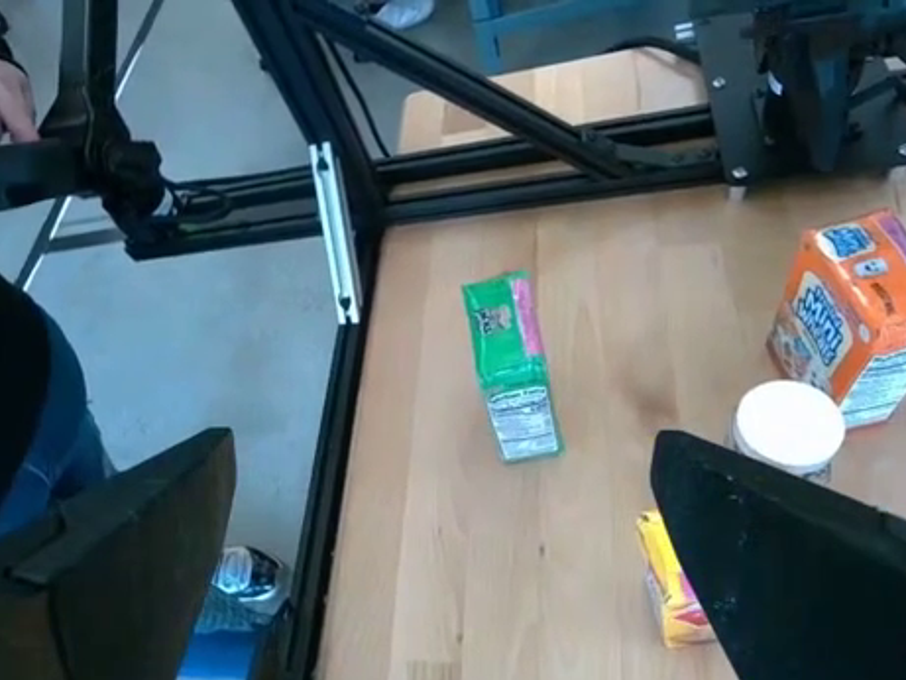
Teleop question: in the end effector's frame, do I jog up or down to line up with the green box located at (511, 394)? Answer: Down
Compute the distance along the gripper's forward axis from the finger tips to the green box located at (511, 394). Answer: 9.2 inches
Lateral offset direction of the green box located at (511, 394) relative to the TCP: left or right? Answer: Right
